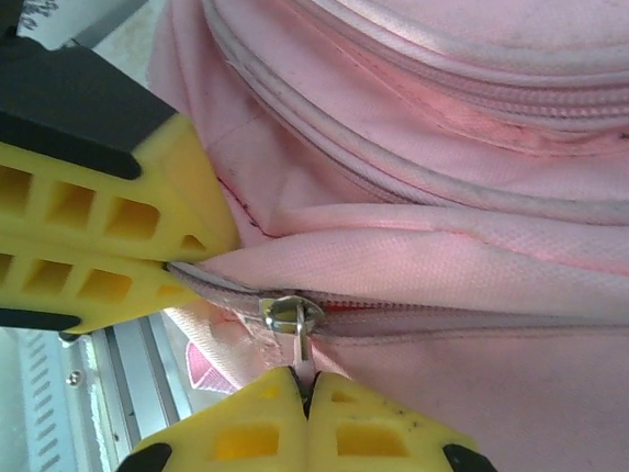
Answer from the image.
**Question:** Tell me the distance from the viewpoint to the spot at [90, 165].
**Answer:** Estimated at 0.081 meters.

**Question:** Can you tell me which is farther away, the spot at [239, 2] or the spot at [383, 224]?
**Answer:** The spot at [239, 2] lies farther out.

**Question:** Would you say the spot at [343, 390] sits under 0.2 meters away from the camera?
**Answer:** yep

**Question:** In this image, is the spot at [110, 229] over 0.07 meters away from the camera?
**Answer:** yep

